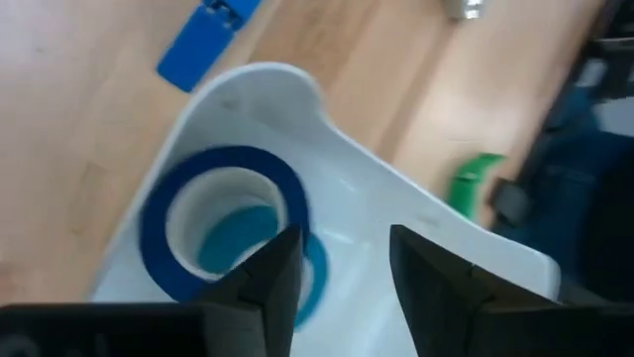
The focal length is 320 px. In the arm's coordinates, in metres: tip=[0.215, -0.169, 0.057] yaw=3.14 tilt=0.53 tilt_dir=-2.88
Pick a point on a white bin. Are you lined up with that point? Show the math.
White bin: at (256, 108)
Going straight down, the gripper lands at: (273, 193)
Error right in the image ≈ -0.009 m
Error up in the image ≈ 0.044 m
Image right, in the arm's axes = (cos(yaw), sin(yaw)) = (cos(3.14), sin(3.14)) = (-1.000, 0.002)
Image up, in the arm's axes = (-sin(yaw), cos(yaw)) = (-0.002, -1.000)
Move = error right × image right + error up × image up = -0.009 × (-1.000, 0.002) + 0.044 × (-0.002, -1.000) = (0.009, -0.044) m
Target = tip + move = (0.215, -0.169) + (0.009, -0.044) = (0.224, -0.213) m
Distance to move = √(0.009² + (-0.044)²) = 0.045 m
Lined up (within 0.02 m)? 0.045 ≥ 0.02, so no
